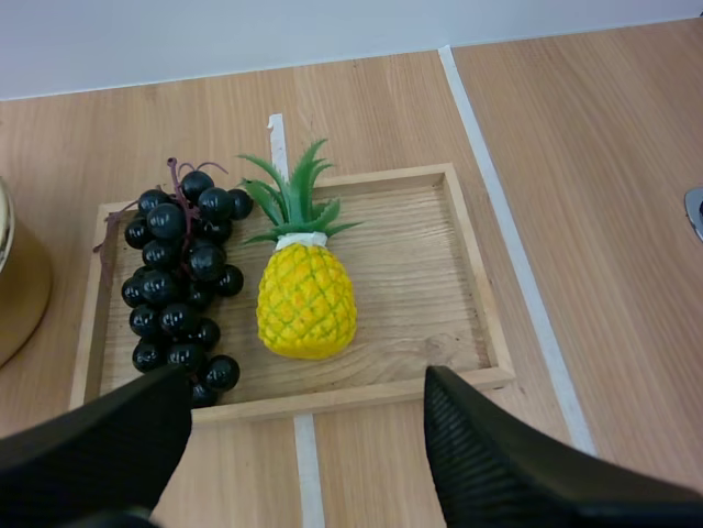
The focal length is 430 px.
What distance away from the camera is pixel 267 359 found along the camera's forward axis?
273 mm

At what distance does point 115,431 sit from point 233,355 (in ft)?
0.643

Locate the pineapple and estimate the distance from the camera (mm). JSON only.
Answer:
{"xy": [305, 300], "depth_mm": 227}

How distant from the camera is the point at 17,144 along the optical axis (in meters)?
0.365

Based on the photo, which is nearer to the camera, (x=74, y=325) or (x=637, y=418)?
(x=637, y=418)

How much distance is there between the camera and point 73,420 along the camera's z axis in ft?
0.256

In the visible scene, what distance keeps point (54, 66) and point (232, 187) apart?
0.197 metres

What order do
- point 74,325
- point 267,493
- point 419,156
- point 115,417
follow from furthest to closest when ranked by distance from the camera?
point 419,156 > point 74,325 > point 267,493 > point 115,417

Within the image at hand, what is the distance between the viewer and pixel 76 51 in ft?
1.168

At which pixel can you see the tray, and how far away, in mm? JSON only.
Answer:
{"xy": [472, 265], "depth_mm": 280}

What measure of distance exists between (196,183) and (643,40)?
43.2 cm

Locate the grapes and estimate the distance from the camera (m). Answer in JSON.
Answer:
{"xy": [181, 276], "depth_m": 0.257}

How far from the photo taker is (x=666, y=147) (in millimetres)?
349

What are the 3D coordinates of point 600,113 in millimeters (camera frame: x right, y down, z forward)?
(214, -134, 366)

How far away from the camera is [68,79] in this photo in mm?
378

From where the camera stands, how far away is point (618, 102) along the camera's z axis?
1.215 ft

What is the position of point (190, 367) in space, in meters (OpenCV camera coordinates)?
(-0.090, 0.055, 0.233)

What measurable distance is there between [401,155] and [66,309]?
0.277 meters

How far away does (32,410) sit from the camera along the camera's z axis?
270 mm

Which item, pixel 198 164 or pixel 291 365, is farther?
pixel 198 164
